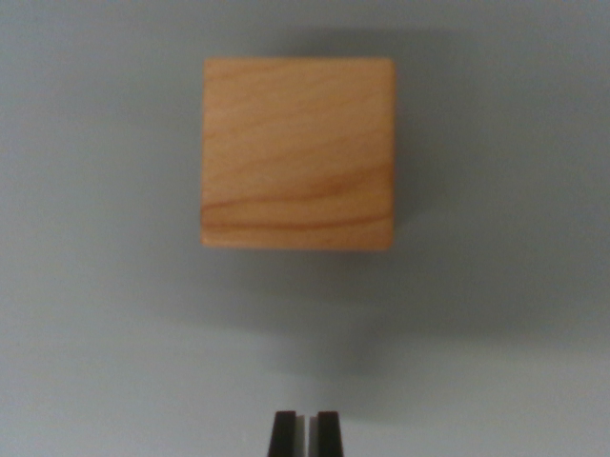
Query: Estimate the camera's range to the spot at pixel [229, 302].
Result: ~17.6 cm
Query: How far would I have to move to get from the spot at pixel [300, 280] to the spot at pixel [113, 83] in a straight line?
Result: ~8.2 cm
Query: Can you measure the spot at pixel [579, 131] to the spot at pixel [392, 37]?
Result: ~6.1 cm
Query: How far away does the spot at pixel [392, 37] sit from the point where this was shot?
Result: ~17.4 cm
